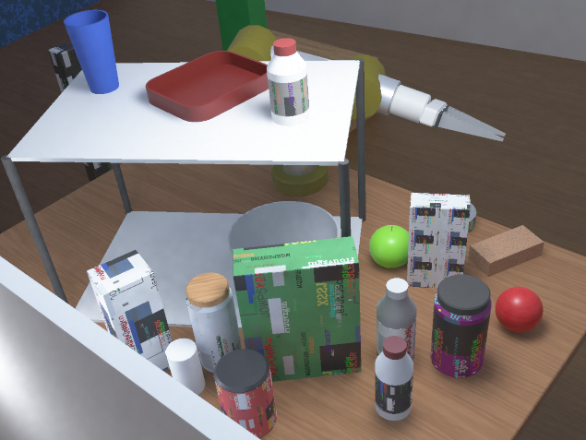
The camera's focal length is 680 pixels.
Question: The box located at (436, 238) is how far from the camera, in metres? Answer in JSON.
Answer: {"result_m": 1.072}

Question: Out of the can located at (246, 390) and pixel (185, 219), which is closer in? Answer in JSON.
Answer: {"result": "can located at (246, 390)"}

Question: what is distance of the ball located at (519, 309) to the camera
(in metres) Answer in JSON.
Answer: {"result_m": 1.003}

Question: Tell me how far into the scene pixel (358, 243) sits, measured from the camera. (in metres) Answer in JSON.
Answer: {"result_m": 1.234}

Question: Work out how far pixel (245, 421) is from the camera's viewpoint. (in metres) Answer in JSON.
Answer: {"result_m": 0.895}

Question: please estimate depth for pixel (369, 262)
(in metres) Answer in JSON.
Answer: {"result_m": 1.201}

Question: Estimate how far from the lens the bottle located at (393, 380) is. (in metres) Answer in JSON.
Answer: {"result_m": 0.882}

